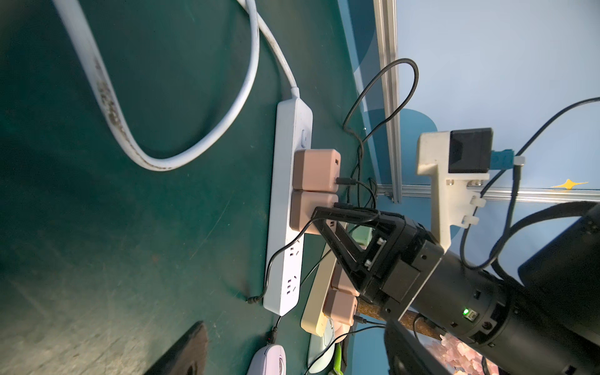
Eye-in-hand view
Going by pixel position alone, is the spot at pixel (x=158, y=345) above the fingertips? No.
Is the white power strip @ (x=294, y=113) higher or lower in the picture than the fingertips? In the picture, the white power strip @ (x=294, y=113) appears higher than the fingertips.
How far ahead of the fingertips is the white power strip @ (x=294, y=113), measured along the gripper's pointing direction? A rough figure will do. About 17 centimeters, forward only.
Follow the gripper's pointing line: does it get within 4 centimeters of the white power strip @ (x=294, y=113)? no
